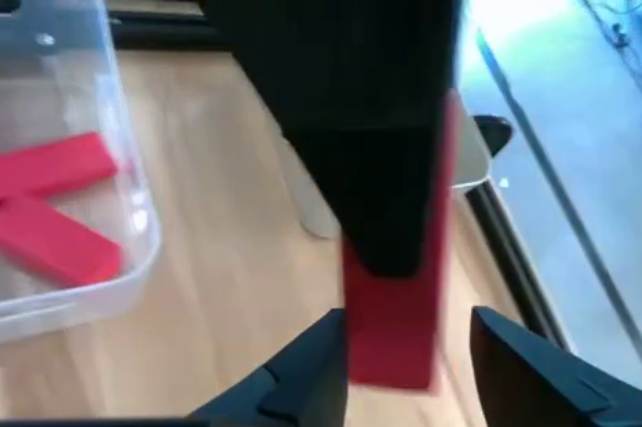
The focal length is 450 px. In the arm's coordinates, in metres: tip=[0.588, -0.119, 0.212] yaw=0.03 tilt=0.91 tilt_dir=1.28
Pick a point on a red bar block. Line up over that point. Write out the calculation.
Red bar block: pixel (30, 233)
Spot straight below the gripper: (415, 325)
Offset right in the picture ≈ -0.145 m
Offset up in the picture ≈ 0.088 m
Picture right, in the arm's axes = (cos(yaw), sin(yaw)) = (cos(0.03), sin(0.03)) = (1.000, 0.030)
Picture up, in the arm's axes = (-sin(yaw), cos(yaw)) = (-0.030, 1.000)
Move = offset right × picture right + offset up × picture up = -0.145 × (1.000, 0.030) + 0.088 × (-0.030, 1.000) = (-0.148, 0.084) m
Goal = tip + move = (0.588, -0.119) + (-0.148, 0.084) = (0.440, -0.035) m
Distance to move = √((-0.148)² + 0.084²) = 0.170 m
Lined up before moving (within 0.02 m)? 0.170 ≥ 0.02, so no
